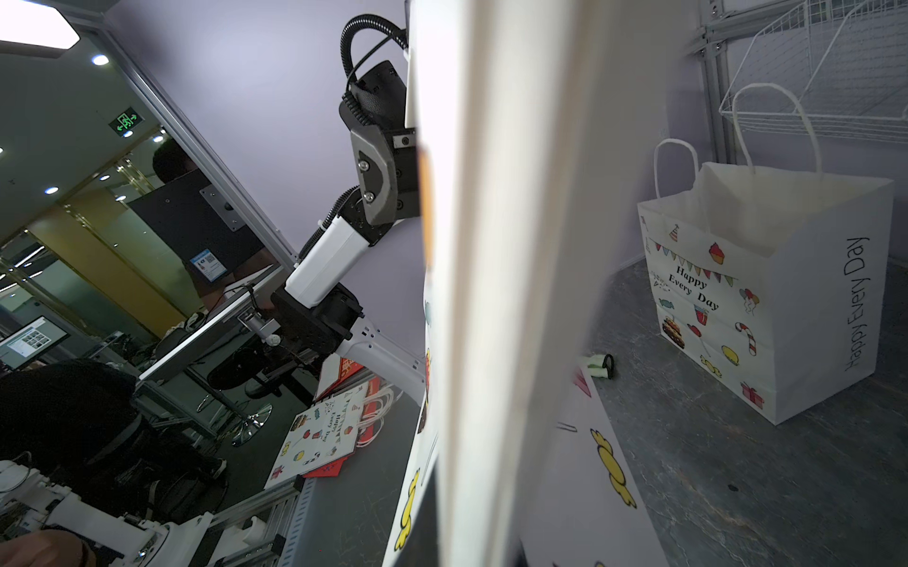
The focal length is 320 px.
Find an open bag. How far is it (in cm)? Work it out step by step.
Position in the image: (698, 288)
Edges: (747, 403), (769, 167)
Span in pixels = sqrt((769 - 747)^2 + (403 - 167)^2) = 237 px
Physical span: about 30.8 cm
Depth = focal length * physical span / span in pixels = 320 * 30.8 / 237 = 41.6 cm
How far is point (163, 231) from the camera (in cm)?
73.6
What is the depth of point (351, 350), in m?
0.52
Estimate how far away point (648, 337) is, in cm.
62.6
